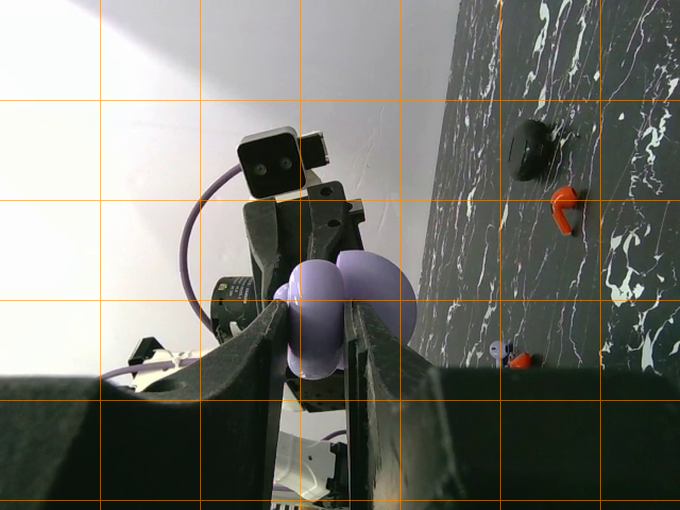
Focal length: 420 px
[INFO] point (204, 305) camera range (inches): 33
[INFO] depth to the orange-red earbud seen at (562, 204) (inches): 11
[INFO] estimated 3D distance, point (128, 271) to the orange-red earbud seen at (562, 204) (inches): 31
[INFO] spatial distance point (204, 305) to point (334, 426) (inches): 15
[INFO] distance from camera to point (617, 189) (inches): 9
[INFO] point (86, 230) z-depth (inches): 32
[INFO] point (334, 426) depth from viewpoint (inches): 35
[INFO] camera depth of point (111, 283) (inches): 33
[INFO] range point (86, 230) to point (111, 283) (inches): 4
